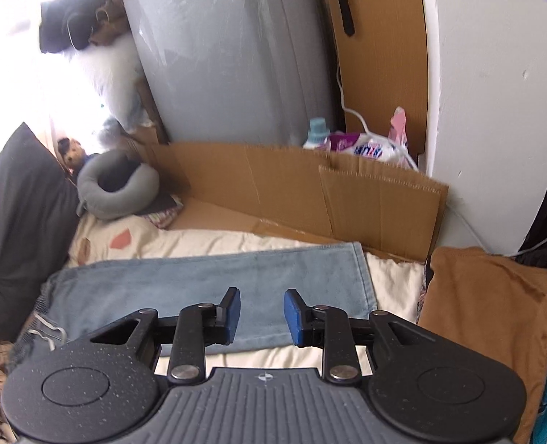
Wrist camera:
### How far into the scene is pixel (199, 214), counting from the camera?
Around 0.828 metres.

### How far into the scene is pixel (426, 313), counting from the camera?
Around 0.317 metres.

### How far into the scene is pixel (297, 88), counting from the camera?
Around 0.592 metres.

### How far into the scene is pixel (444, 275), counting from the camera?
Around 0.345 metres.

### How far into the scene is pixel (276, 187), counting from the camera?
Around 0.637 metres.

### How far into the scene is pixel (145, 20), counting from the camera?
Around 0.519 metres.

